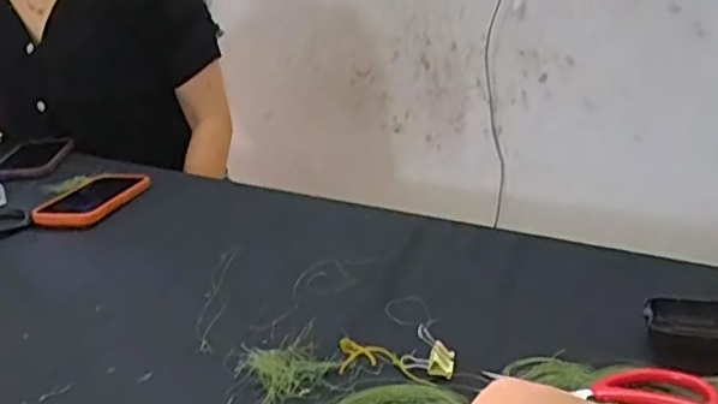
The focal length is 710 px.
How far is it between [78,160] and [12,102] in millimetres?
225

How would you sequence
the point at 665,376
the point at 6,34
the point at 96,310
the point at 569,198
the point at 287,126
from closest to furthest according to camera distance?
the point at 665,376, the point at 96,310, the point at 6,34, the point at 569,198, the point at 287,126

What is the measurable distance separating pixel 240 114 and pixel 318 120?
0.864ft

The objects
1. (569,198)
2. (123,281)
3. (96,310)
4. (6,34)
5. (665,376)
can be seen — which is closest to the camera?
(665,376)

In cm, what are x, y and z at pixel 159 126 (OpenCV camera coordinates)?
(-31.7, -11.9, 112.0)

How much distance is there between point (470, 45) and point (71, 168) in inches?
29.47

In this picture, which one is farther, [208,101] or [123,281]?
[208,101]

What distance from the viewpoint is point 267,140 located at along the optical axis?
6.034 feet

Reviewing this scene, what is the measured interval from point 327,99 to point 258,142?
293 millimetres

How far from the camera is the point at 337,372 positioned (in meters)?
0.484

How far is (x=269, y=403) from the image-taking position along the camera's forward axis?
45.6 cm

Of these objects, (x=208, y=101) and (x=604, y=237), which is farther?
(x=604, y=237)

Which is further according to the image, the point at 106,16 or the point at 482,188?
the point at 482,188

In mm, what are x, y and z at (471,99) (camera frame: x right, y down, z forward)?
(213, -195, 1346)

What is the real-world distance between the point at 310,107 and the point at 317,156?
12.8cm

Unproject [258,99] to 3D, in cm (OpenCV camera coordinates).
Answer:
(-25.6, -26.2, 180.4)

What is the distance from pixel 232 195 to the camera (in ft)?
2.612

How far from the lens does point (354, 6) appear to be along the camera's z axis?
1.493 m

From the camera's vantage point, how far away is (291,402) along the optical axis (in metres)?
0.454

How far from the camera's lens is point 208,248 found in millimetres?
682

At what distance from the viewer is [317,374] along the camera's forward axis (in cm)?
47.8

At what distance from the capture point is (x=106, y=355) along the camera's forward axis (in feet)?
1.692

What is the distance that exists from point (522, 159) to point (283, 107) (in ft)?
2.264
